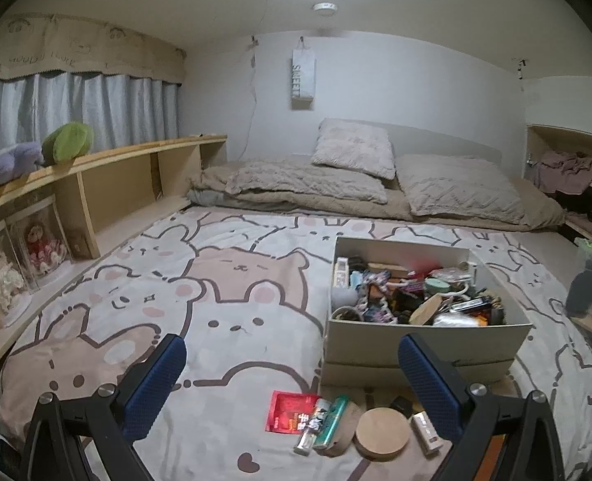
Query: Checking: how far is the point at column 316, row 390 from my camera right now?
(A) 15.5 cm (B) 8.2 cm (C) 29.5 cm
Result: (C) 29.5 cm
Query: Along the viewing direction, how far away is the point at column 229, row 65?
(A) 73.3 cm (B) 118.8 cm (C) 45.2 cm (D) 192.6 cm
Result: (B) 118.8 cm
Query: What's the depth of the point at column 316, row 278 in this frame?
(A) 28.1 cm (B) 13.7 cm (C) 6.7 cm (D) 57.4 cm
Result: (D) 57.4 cm
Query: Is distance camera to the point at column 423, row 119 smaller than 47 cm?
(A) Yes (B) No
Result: (B) No
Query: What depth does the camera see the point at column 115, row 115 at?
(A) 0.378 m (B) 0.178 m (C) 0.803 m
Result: (C) 0.803 m
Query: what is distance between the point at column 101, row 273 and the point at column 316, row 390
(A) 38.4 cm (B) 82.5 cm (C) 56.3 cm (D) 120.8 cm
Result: (C) 56.3 cm
